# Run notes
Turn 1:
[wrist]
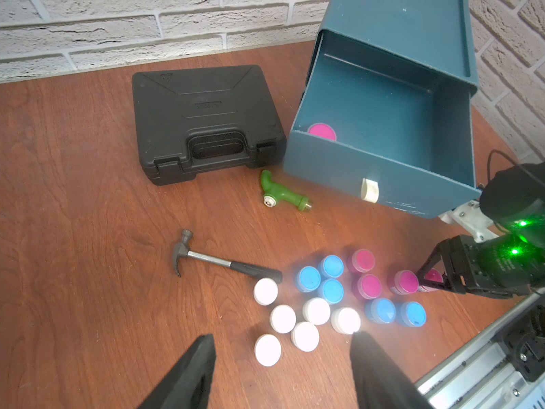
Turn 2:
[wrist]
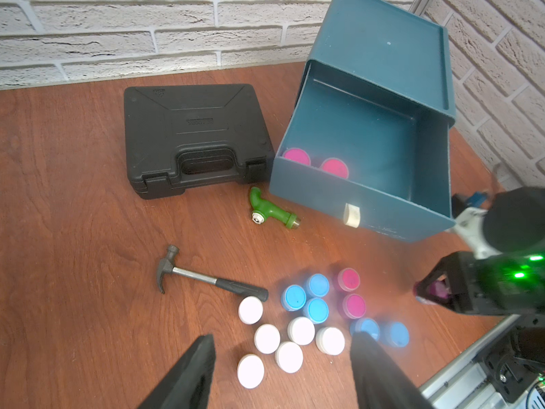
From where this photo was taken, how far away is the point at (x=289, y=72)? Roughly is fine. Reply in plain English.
Looking through the camera, the point at (x=289, y=72) is about 602 mm away.
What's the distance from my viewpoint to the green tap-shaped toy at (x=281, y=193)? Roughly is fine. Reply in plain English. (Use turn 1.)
The camera sees the green tap-shaped toy at (x=281, y=193) at a depth of 401 mm.
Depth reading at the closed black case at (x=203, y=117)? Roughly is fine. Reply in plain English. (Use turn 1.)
The range from the camera to the closed black case at (x=203, y=117) is 396 mm.
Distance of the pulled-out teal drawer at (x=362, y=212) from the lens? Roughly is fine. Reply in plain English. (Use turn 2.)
From where the picture was taken, the pulled-out teal drawer at (x=362, y=212) is about 236 mm away.
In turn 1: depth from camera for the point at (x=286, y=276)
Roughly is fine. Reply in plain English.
The point at (x=286, y=276) is at a depth of 367 mm.
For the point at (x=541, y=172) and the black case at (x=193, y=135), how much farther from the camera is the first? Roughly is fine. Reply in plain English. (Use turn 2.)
The point at (x=541, y=172) is more remote from the camera than the black case at (x=193, y=135) by 118 mm.
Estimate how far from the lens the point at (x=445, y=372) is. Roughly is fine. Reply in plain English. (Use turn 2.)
The point at (x=445, y=372) appears at a camera distance of 349 mm.
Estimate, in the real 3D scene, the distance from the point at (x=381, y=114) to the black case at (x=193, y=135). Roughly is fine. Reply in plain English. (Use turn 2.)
Straight-line distance, the point at (x=381, y=114) to the black case at (x=193, y=135): 305 mm.
